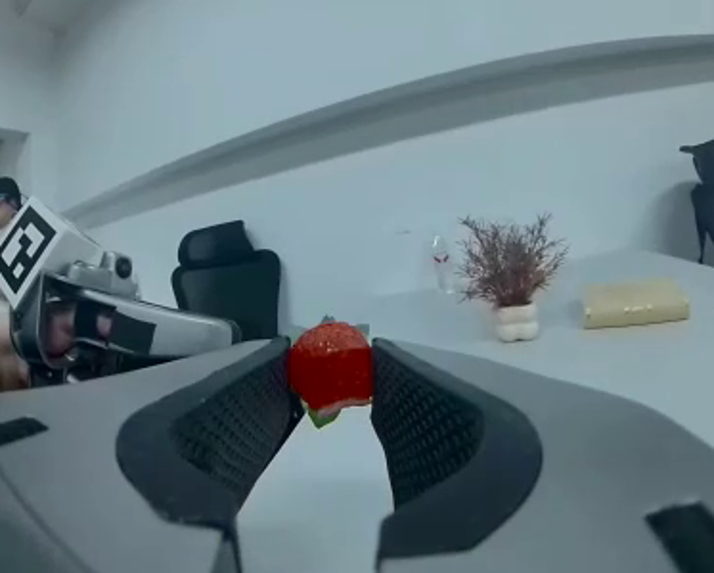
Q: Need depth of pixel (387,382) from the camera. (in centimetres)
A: Around 10.7 cm.
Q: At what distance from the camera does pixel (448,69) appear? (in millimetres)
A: Around 729 mm.
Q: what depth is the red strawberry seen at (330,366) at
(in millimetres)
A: Around 114 mm.
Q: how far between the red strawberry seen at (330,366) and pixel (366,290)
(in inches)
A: Around 41.0 in.
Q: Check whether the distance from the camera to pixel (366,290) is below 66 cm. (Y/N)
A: N.
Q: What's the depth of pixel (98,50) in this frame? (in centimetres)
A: Around 100.1 cm.
